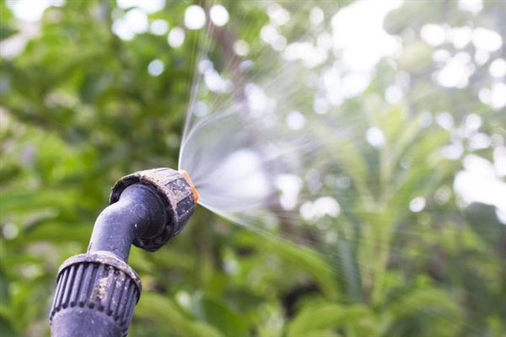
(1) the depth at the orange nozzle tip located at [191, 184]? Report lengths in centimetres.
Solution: Roughly 29.7 cm.
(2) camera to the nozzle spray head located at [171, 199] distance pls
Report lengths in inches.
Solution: Roughly 11.1 in.
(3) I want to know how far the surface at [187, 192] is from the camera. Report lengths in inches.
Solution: Roughly 11.4 in.
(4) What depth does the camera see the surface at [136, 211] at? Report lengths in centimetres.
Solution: Roughly 27.5 cm.
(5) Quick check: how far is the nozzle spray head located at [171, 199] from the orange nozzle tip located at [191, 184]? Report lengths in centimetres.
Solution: Roughly 1.6 cm.
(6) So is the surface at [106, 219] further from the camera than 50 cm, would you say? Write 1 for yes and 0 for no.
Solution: 0
